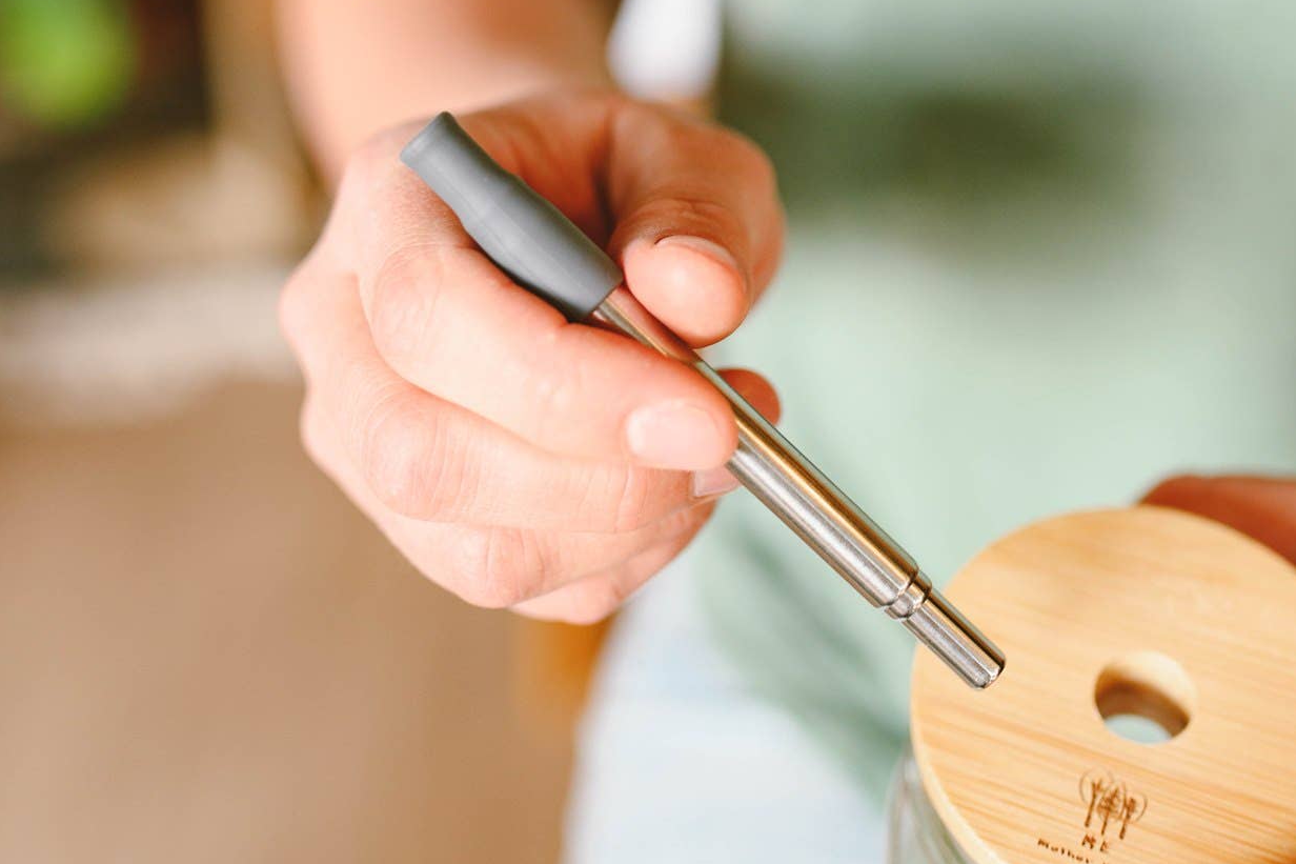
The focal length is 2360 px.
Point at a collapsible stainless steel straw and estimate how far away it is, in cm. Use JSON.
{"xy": [758, 443], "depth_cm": 35.3}
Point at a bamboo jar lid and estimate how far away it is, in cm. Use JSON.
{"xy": [1166, 669], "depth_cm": 36.6}
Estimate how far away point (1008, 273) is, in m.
0.517
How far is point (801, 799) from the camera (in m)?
0.501
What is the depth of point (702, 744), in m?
0.516
